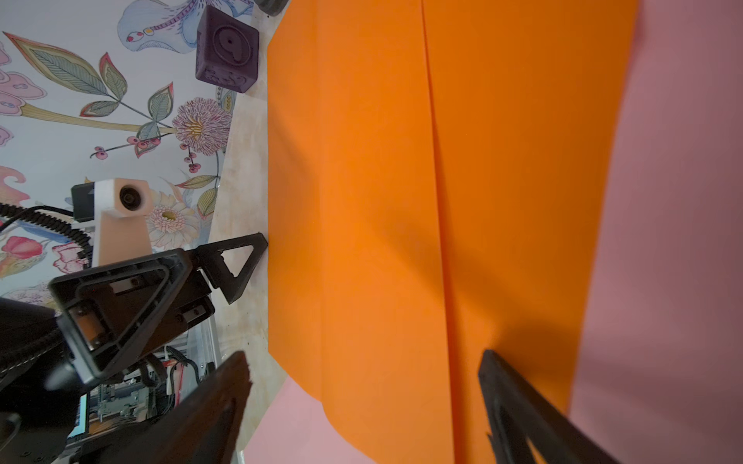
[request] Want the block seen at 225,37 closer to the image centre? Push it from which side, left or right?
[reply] Left
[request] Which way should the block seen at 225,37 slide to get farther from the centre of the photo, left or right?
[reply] Left
